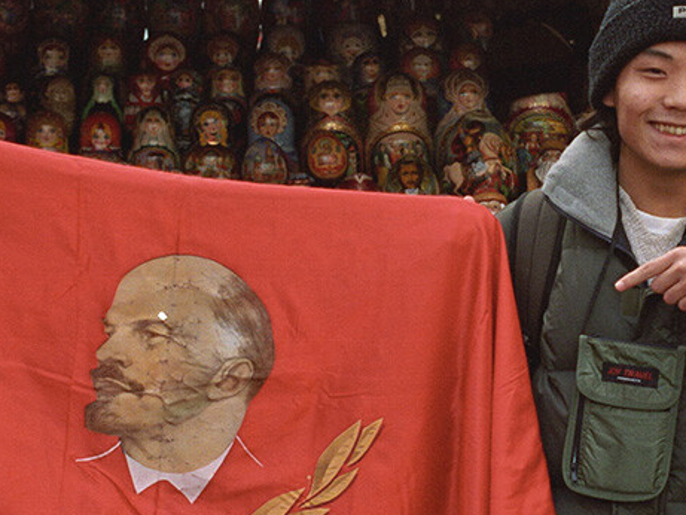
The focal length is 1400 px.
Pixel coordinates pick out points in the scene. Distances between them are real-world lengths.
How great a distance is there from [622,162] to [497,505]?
556mm

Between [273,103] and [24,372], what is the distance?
1.78 metres

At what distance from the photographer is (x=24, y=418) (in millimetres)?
2346

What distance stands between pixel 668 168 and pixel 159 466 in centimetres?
94

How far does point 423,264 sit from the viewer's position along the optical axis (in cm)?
221

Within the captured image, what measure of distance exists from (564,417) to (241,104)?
2.20 m

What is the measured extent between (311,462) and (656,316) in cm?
62

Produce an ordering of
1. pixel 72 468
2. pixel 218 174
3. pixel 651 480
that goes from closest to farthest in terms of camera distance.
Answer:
pixel 651 480, pixel 72 468, pixel 218 174

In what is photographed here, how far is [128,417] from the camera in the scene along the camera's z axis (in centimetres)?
232

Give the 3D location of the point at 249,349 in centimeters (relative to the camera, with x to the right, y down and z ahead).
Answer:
(-15, 15, 230)

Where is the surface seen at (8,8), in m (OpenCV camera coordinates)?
(-0.93, -0.71, 4.17)

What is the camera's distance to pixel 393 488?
223cm

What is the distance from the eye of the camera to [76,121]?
410cm

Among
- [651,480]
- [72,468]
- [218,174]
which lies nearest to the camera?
[651,480]

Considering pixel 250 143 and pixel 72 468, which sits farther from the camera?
pixel 250 143

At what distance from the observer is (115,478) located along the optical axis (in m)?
2.31

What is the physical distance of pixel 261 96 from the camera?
4040mm

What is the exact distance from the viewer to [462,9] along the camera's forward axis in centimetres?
411

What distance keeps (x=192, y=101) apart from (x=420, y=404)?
80.1 inches

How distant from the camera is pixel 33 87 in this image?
163 inches

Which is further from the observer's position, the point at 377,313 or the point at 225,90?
the point at 225,90

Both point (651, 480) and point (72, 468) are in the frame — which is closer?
point (651, 480)

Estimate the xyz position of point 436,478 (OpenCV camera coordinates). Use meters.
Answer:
(0.15, 0.35, 2.22)
